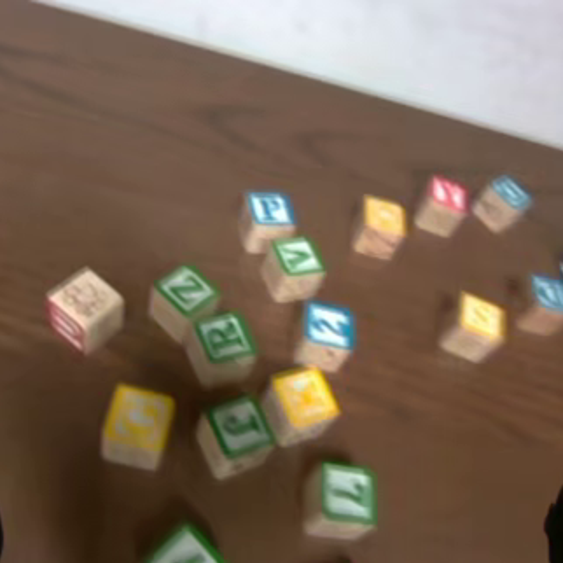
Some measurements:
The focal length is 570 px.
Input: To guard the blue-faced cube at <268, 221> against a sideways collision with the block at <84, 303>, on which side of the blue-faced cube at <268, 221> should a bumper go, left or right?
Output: left
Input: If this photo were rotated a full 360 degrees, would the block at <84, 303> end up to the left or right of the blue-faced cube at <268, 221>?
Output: left
